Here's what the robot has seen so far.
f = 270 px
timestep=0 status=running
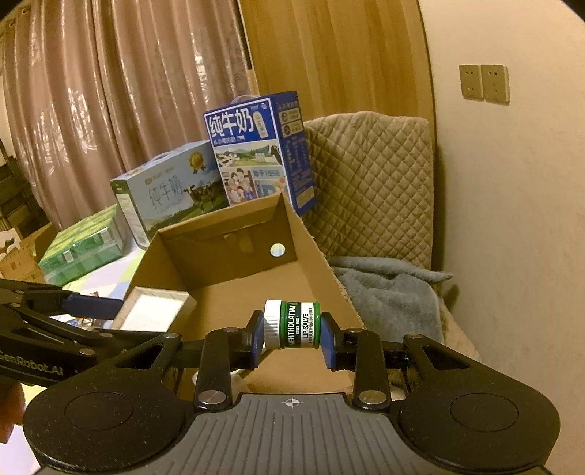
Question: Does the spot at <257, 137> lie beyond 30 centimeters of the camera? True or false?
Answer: true

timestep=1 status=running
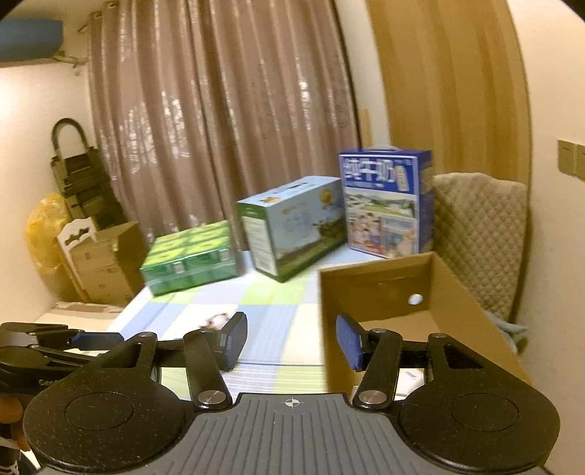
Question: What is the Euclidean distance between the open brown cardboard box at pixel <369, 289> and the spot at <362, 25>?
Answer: 80.8 centimeters

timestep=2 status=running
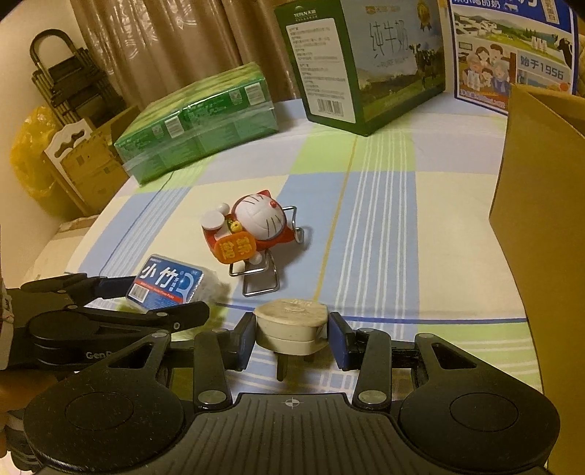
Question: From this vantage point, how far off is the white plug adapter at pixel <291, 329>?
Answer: 12.1 centimeters

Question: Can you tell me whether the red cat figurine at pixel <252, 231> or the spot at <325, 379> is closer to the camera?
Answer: the spot at <325, 379>

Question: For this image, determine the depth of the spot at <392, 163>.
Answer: 28.8 centimeters

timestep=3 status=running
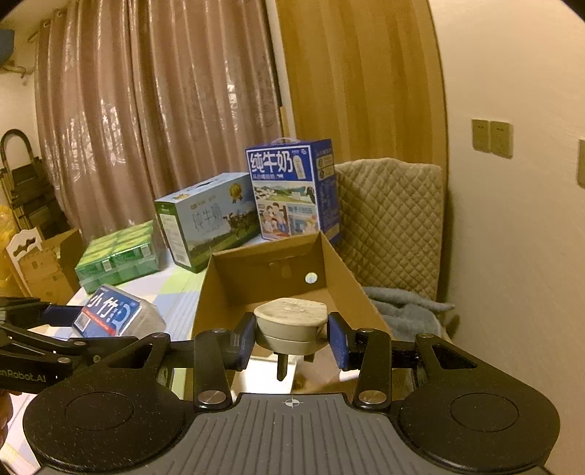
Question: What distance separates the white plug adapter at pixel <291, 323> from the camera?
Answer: 12.2 centimeters

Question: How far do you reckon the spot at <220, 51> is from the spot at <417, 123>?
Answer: 122.4 centimeters

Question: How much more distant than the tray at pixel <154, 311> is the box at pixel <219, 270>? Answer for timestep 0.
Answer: 26.8 centimeters

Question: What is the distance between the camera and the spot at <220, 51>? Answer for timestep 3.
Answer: 123.8 centimeters

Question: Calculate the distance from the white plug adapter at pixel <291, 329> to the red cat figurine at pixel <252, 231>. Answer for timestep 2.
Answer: 9.7 centimeters

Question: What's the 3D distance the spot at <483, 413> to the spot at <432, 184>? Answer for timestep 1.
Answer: 66.4 centimeters

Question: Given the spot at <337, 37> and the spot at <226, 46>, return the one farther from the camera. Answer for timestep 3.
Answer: the spot at <226, 46>

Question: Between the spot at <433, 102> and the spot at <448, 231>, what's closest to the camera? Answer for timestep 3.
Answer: the spot at <433, 102>

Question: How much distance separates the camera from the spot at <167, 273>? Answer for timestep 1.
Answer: 70.0 centimeters

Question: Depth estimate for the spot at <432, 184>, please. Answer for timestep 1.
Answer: 59.7 centimeters

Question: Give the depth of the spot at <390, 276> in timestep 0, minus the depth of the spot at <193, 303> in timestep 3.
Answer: 16.3 centimeters

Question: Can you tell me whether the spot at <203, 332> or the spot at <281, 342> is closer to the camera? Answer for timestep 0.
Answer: the spot at <281, 342>

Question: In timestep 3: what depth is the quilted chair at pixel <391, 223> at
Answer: 79.9 centimeters

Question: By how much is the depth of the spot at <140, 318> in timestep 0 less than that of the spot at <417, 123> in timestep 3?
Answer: 53.9 centimeters

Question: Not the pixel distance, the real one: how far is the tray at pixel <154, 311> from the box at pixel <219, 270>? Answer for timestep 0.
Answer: 26.9 centimeters

